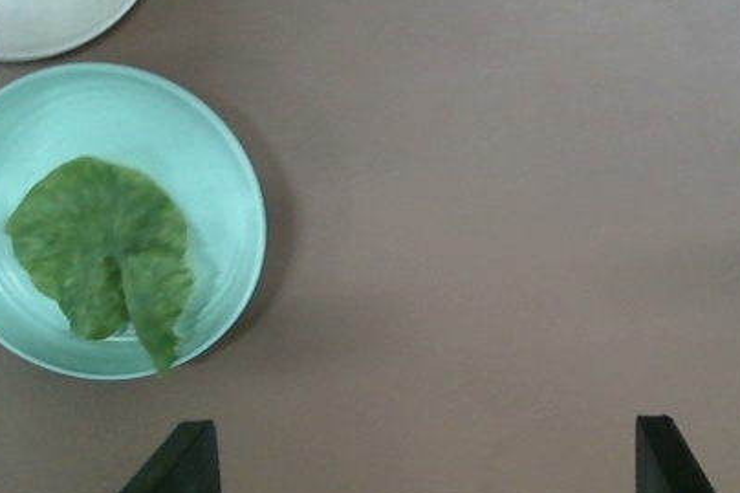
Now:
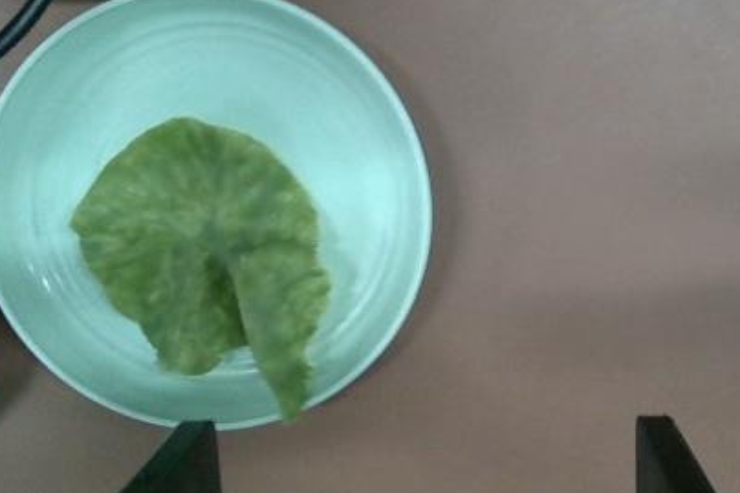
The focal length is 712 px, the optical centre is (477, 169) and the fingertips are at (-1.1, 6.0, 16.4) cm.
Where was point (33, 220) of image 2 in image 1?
out of view
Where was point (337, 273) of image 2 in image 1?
[202, 270]
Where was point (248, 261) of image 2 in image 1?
[133, 261]
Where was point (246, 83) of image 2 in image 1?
[136, 131]
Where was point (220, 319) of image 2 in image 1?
[115, 300]
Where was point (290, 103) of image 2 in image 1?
[168, 146]
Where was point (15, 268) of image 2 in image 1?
out of view
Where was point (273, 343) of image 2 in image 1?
[149, 320]
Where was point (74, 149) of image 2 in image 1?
[8, 174]
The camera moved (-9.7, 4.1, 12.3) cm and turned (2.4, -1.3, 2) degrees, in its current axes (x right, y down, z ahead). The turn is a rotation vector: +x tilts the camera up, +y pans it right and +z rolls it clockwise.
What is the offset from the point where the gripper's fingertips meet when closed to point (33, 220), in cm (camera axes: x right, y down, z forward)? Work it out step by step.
Same point in image 1: out of view, so can't triangulate
Estimated depth ≈ 30.9 cm
Right of the camera ≈ -19.5 cm
Down from the camera ≈ 2.2 cm
Offset = (right, down, depth) − fingertips = (-19.5, 2.2, 30.9) − (-1.1, 6.0, 16.4) = (-18.4, -3.8, 14.5) cm
Between the fingers? no
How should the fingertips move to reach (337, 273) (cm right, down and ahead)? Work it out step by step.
Same point in image 1: (202, 270)
Lens distortion: small
Corrected for the turn = (202, 270) rotated by (-2.4, 1.3, -2) degrees = (223, 309)
Shift in x = 223 − 337 = -114 px
Pixels from centre = 223 − 477 = -254 px
Depth = (focal length × move right − pixels from centre × move ahead) / shift = (712 × (-9.7) − (-254) × 12.3) / (-114) = (-6906.4 − (-3124.2)) / (-114) = -3782.2 / (-114) = 33.2 cm
Right of the camera = (x − centre x) × depth / focal length = (337 − 477) × 33.2 / 712 = -6.5 cm
Down from the camera = (y − centre y) × depth / focal length = (273 − 169) × 33.2 / 712 = 4.8 cm
Offset = (right, down, depth) − fingertips = (-6.5, 4.8, 33.2) − (-1.1, 6.0, 16.4) = (-5.4, -1.2, 16.8) cm
Between the fingers? no
